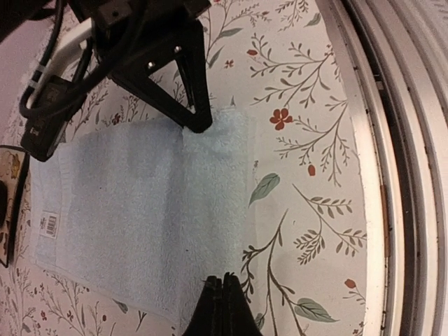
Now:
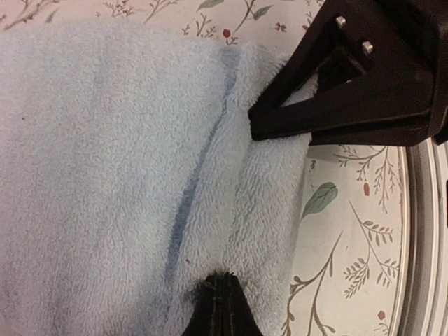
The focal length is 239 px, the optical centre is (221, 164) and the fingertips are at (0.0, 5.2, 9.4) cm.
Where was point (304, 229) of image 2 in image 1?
[252, 211]
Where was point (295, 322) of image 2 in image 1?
[255, 280]
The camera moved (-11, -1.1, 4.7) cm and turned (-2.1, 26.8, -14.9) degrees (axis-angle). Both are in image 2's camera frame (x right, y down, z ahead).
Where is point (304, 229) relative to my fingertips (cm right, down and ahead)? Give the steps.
In image 1: (252, 211)
Lens distortion: small
Corrected for the turn = (252, 211) rotated by (2.1, -26.8, 14.9) degrees = (125, 196)
Shift in x = 125 - 304 = -179 px
Pixels from centre = 125 - 221 = -96 px
Depth = (focal length × move right - pixels from centre × move ahead) / shift = (239 × (-11) - (-96) × 4.7) / (-179) = (-2629 - (-451.2)) / (-179) = -2177.8 / (-179) = 12.2 cm
Right of the camera ≈ 4.5 cm
Down from the camera ≈ 3.5 cm
From the fingertips = (right, down, depth) - fingertips = (4.5, 3.5, 12.2) - (0.0, 5.2, 9.4) = (4.5, -1.7, 2.8) cm
Would closing now pinch that exact spot? no
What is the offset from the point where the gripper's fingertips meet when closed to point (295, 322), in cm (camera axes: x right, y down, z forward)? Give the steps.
In image 1: (255, 280)
Lens distortion: too large to triangulate
Depth ≈ 10.4 cm
Right of the camera ≈ 3.9 cm
Down from the camera ≈ 8.4 cm
From the fingertips = (right, down, depth) - fingertips = (3.9, 8.4, 10.4) - (0.0, 5.2, 9.4) = (3.9, 3.2, 1.0) cm
Would closing now pinch that exact spot? no
